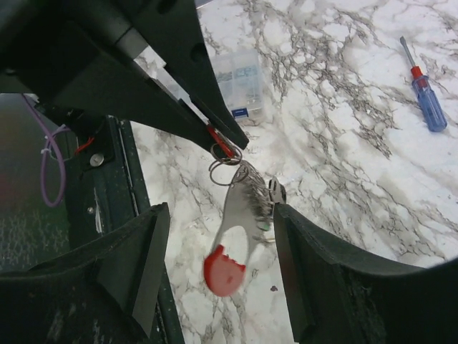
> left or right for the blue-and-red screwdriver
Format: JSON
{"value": "right"}
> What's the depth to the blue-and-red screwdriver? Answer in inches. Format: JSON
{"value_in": 17}
